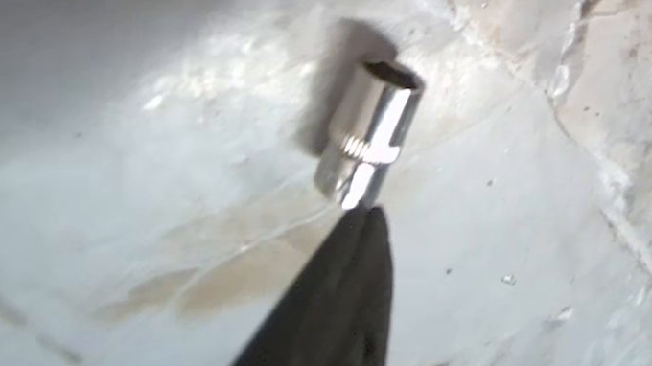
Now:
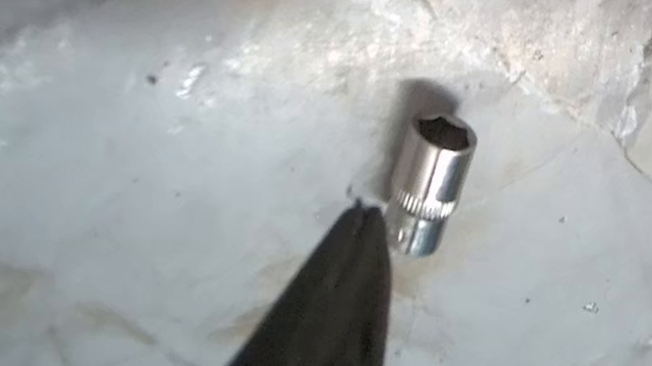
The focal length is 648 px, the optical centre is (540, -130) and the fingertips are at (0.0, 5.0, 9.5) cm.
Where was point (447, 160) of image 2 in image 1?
[400, 100]
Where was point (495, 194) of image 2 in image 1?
[428, 151]
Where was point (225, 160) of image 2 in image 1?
[140, 97]
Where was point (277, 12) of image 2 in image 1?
out of view
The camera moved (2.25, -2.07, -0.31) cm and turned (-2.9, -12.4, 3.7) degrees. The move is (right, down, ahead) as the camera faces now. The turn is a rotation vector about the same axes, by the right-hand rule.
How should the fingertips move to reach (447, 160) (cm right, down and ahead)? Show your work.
In image 1: (400, 100)
Lens distortion: small
Corrected for the turn = (400, 100) rotated by (2.9, 12.4, -3.7) degrees = (557, 63)
Disparity in x = 557 − 447 = 110 px
Pixels from centre = 557 − 540 = 17 px
Depth = (focal length × move right − pixels from centre × move ahead) / disparity = (648 × 2.25 − 17 × (-0.31)) / 110 = (1458 − (-5.27)) / 110 = 1463.27 / 110 = 13.3 cm
Right of the camera ≈ -1.9 cm
Down from the camera ≈ 5.6 cm
Offset = (right, down, depth) − fingertips = (-1.9, 5.6, 13.3) − (0.0, 5.0, 9.5) = (-1.9, 0.6, 3.8) cm
Would the fingertips close on that exact spot? no
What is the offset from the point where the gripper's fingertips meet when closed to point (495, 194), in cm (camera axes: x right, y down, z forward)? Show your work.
In image 1: (428, 151)
Lens distortion: small
Corrected for the turn = (428, 151) rotated by (2.9, 12.4, -3.7) degrees = (587, 112)
Disparity in x = 587 − 495 = 92 px
Pixels from centre = 587 − 540 = 47 px
Depth = (focal length × move right − pixels from centre × move ahead) / disparity = (648 × 2.25 − 47 × (-0.31)) / 92 = (1458 − (-14.57)) / 92 = 1472.57 / 92 = 16.0 cm
Right of the camera ≈ -1.1 cm
Down from the camera ≈ 7.5 cm
Offset = (right, down, depth) − fingertips = (-1.1, 7.5, 16.0) − (0.0, 5.0, 9.5) = (-1.1, 2.5, 6.5) cm
Would the fingertips close on that exact spot? no
